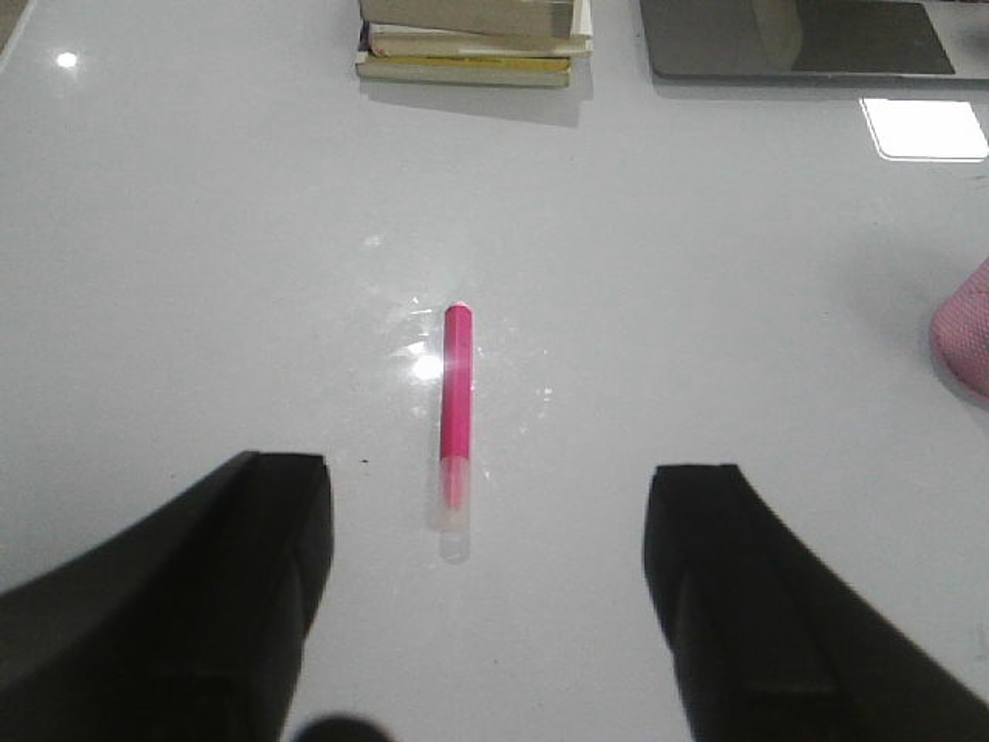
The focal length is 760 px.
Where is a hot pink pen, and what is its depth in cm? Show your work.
Location: (458, 323)
Opposite edges: (453, 532), (458, 303)
Span in the image = √((458 − 453)² + (532 − 303)²) = 229 px
Physical span ≈ 12.9 cm
Depth = focal length × physical span ÷ span in the image = 760 × 12.9 ÷ 229 = 42.8 cm
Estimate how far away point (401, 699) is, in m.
0.34
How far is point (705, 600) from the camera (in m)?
0.08
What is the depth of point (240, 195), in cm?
49.0
